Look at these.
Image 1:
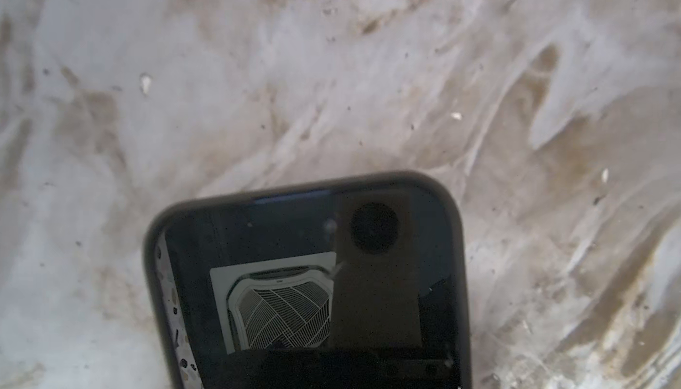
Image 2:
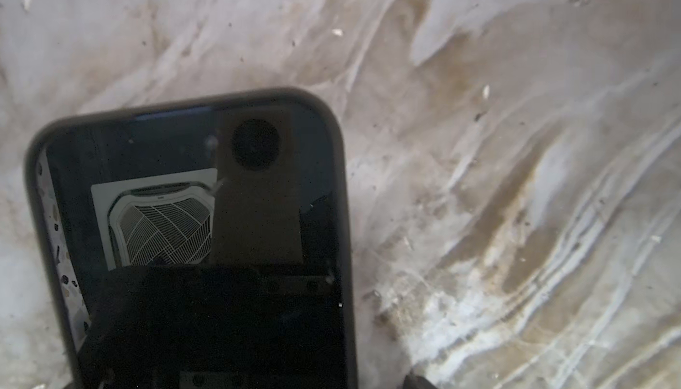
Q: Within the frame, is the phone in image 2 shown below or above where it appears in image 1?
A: above
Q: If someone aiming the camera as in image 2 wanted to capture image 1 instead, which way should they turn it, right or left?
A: left
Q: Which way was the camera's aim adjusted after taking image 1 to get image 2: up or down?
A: down
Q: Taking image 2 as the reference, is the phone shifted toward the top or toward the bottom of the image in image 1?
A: toward the bottom
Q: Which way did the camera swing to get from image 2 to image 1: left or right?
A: left
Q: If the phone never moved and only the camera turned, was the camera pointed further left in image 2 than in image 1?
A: no
